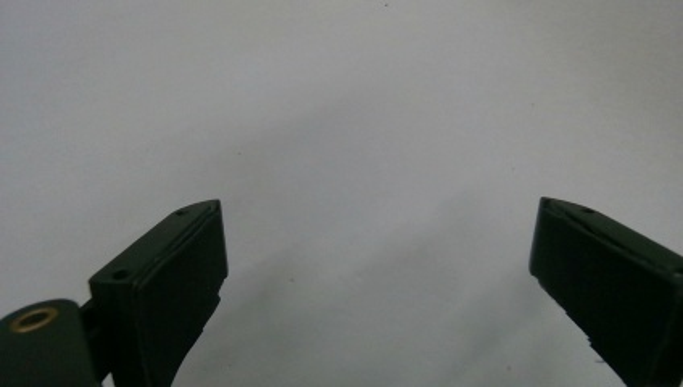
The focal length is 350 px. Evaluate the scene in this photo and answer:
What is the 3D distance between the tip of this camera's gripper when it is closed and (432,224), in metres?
0.03

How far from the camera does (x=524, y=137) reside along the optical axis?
15.2cm

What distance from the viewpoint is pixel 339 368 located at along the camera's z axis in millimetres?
106

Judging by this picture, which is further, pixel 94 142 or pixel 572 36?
pixel 572 36

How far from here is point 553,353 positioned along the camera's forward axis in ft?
0.36

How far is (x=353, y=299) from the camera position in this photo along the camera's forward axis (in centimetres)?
11.7

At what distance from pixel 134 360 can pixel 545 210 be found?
0.09 metres

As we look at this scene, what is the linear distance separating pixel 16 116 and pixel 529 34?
0.830 ft

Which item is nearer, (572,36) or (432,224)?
(432,224)

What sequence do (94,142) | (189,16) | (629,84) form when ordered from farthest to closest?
(189,16) → (629,84) → (94,142)

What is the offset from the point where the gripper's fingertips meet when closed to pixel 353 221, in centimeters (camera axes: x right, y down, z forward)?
(-0.5, 0.3, 1.7)

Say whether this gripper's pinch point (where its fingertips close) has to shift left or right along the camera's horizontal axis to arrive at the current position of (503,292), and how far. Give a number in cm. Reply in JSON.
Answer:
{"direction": "right", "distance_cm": 4.5}

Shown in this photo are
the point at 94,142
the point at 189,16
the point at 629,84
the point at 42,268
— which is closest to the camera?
the point at 42,268

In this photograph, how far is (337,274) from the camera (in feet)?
0.40

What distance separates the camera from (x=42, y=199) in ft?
0.44

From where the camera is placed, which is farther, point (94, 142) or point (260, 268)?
point (94, 142)

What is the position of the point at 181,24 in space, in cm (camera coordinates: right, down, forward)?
(-8.7, -9.1, 18.7)

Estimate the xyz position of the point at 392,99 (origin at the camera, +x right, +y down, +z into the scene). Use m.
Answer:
(0.023, -0.044, 0.162)

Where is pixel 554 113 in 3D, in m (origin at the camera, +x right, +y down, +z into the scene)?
(0.097, -0.037, 0.159)

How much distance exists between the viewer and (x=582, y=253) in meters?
0.07

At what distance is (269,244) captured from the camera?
126mm

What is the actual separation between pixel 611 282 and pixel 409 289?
6.1cm

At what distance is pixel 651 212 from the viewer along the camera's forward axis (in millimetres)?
134

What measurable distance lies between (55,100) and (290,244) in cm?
13.3

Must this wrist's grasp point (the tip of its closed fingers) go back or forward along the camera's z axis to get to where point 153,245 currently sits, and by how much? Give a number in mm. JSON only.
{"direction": "back", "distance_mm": 45}

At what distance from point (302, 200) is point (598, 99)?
148 millimetres
